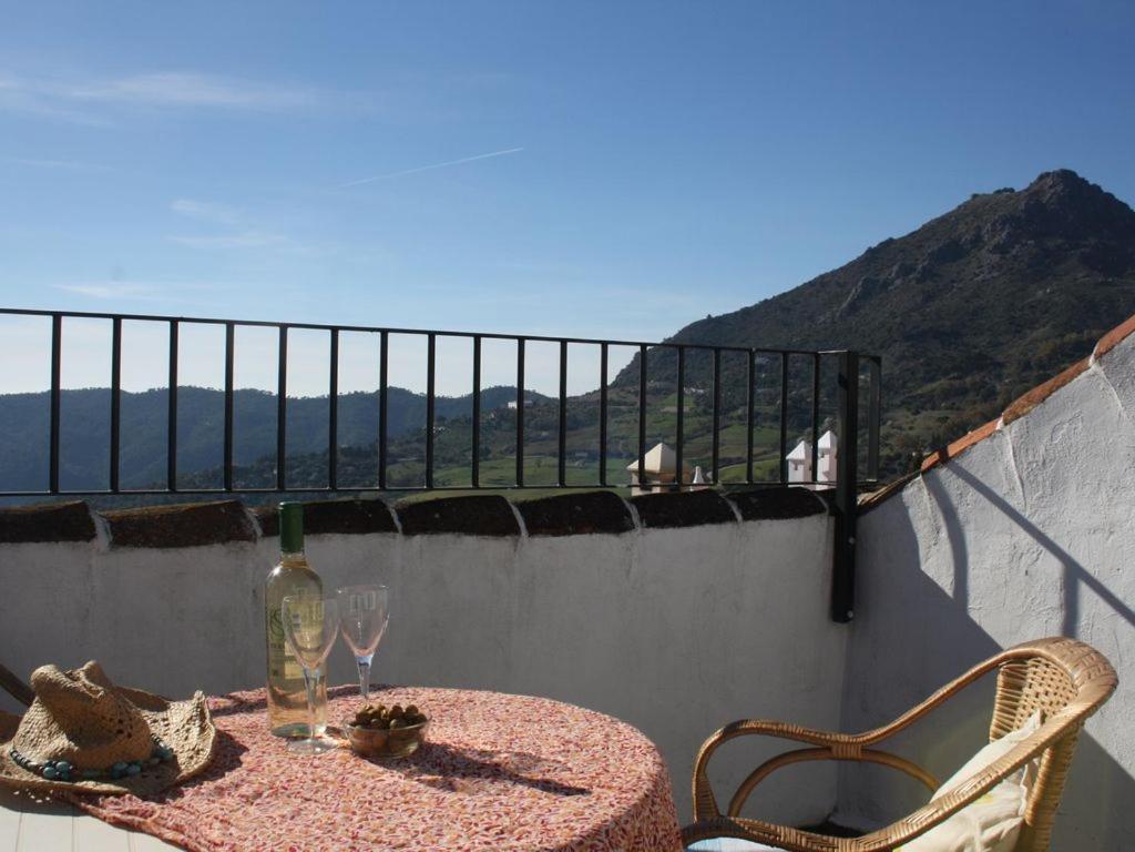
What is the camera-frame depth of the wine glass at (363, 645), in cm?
145.3
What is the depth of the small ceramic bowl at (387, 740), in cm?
138.6
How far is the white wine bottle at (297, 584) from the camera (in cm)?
148.6
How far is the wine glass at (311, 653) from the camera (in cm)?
141.5
